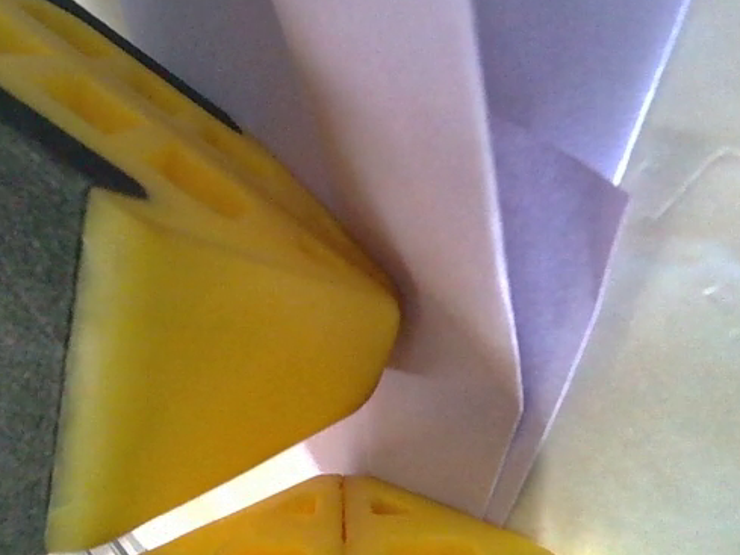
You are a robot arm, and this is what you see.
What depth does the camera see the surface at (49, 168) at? 40 millimetres.
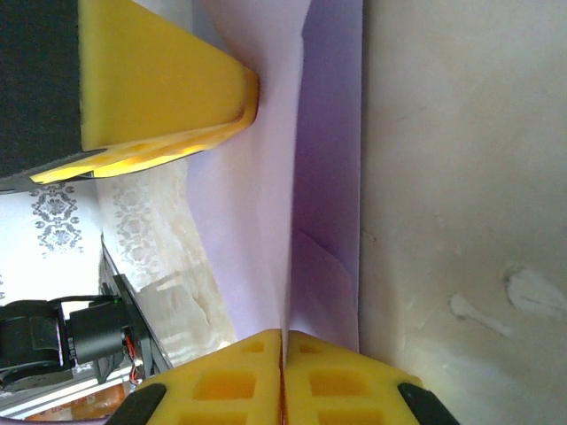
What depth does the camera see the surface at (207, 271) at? 169 millimetres.
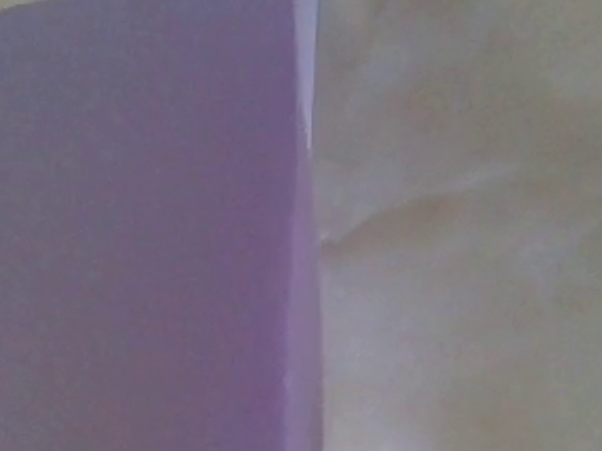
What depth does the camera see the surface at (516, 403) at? 101 millimetres.
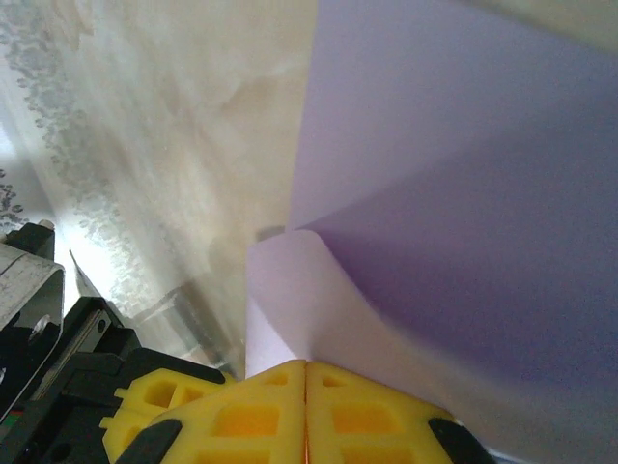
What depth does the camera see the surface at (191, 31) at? 79 millimetres.
